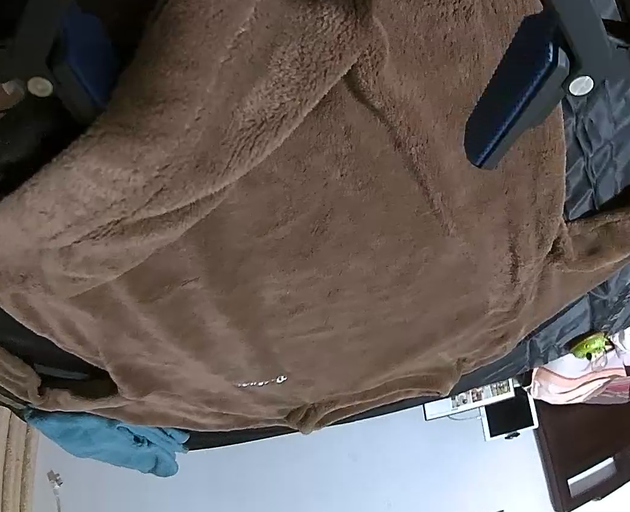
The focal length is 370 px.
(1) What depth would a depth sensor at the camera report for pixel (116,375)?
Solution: About 33.9 cm
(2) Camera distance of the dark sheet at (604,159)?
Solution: About 21.4 cm
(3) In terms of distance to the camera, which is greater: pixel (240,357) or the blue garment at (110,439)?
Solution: The blue garment at (110,439)
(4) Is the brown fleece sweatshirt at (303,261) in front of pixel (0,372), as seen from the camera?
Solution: Yes
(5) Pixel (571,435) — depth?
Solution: About 103.1 cm
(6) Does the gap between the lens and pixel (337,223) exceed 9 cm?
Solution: Yes
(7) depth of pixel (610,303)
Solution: About 42.9 cm
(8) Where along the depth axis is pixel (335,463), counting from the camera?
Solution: About 107.3 cm
